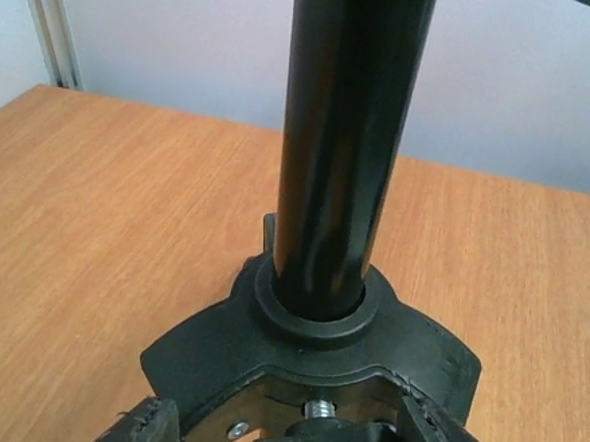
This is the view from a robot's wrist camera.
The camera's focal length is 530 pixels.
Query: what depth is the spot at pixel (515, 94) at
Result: 56.8 cm
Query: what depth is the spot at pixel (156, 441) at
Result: 7.8 cm
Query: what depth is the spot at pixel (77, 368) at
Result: 36.5 cm
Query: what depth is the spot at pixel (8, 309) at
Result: 40.4 cm
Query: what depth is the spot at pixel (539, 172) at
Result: 61.1 cm
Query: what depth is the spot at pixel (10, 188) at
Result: 52.2 cm
